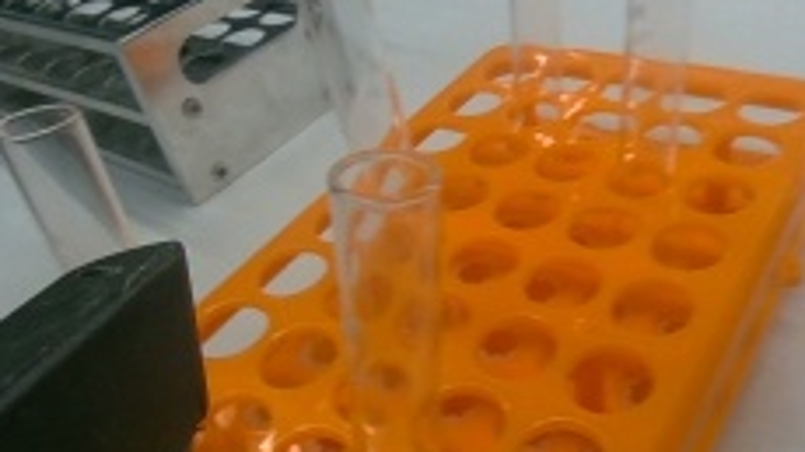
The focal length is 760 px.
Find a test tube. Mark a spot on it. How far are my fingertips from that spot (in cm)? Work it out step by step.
Where the fingertips would meet: at (563, 320), depth ≈ 11.2 cm
Test tube: at (341, 29), depth ≈ 16.3 cm
Ahead = object depth - fingertip depth = 16.3 - 11.2 = 5.1 cm
Right of the fingertips ≈ -4.3 cm
Down from the fingertips ≈ -5.9 cm
Total distance = √(ahead² + right² + down²) = √(5.1² + (-4.3)² + (-5.9)²) = 8.9 cm
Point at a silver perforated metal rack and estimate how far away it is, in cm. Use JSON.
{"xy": [120, 19], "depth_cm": 28.6}
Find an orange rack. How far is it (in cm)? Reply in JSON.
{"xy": [621, 275], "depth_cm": 18.0}
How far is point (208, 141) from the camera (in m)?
0.313
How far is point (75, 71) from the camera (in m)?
0.311
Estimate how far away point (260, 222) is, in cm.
30.3
